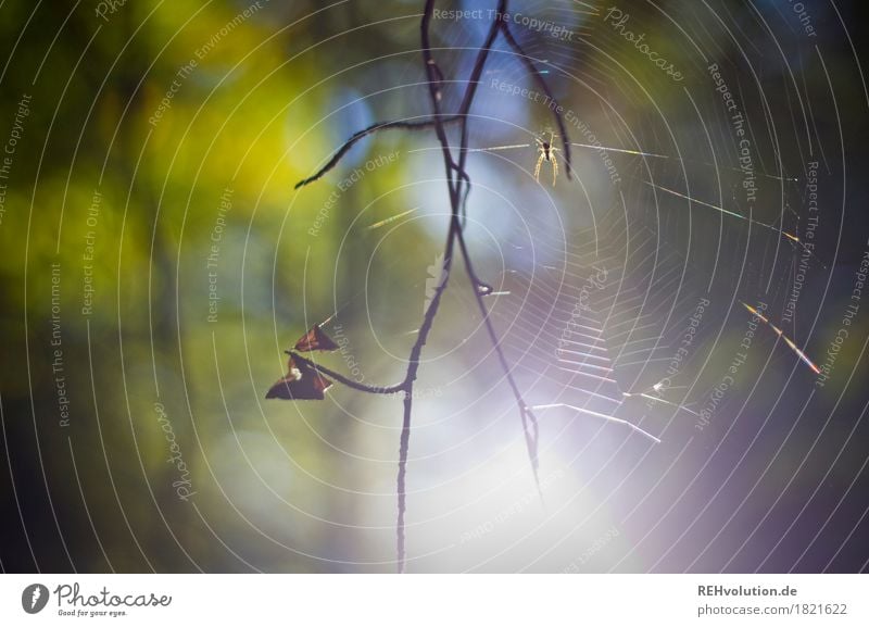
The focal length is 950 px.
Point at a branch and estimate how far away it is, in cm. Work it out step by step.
Pixel: (367, 134)
Endpoints: (293, 188), (456, 116)
Apparent size = sqrt((456 - 293)^2 + (188 - 116)^2) = 178 px
Real size: about 6.2 cm
Depth = focal length * real size / apparent size = 950 * 6.2 / 178 = 33.1 cm
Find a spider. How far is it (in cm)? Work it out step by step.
Pixel: (546, 157)
Endpoints: (549, 132), (552, 186)
Apparent size = sqrt((552 - 549)^2 + (186 - 132)^2) = 54 px
Real size: about 1.9 cm
Depth = focal length * real size / apparent size = 950 * 1.9 / 54 = 33.4 cm
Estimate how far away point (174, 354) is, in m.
0.332
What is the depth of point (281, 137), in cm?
33.5
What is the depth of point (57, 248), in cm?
33.2
